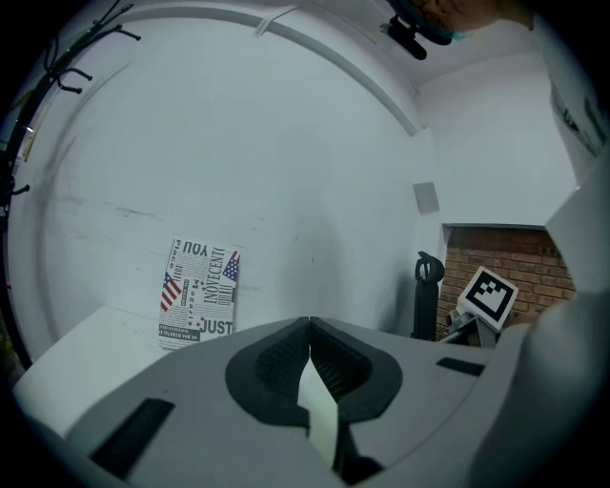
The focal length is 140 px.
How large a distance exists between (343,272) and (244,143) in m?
0.572

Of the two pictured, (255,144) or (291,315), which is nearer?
(255,144)

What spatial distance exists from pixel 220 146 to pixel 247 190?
0.515 feet

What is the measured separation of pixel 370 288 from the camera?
2.165 ft

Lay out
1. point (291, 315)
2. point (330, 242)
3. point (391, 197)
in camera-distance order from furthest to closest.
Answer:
point (391, 197), point (330, 242), point (291, 315)

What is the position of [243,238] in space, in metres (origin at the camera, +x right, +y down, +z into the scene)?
(-0.179, -0.018, 0.385)

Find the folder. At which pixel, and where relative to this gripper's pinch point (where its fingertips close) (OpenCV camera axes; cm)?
(198, 294), offset (-25.6, 5.9, 16.6)

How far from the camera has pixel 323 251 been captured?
1.690ft

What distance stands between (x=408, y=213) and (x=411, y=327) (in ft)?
3.237

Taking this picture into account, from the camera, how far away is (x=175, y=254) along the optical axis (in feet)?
0.890

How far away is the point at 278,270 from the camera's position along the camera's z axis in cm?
44.0

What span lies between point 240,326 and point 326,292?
1.055 ft

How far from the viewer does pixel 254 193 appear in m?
0.391

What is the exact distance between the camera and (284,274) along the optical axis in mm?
450

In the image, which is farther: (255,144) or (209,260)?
(255,144)

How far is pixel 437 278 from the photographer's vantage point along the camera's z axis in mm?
644

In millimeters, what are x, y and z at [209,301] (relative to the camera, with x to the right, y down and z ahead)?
(-226, 130, 283)

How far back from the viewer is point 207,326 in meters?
0.263
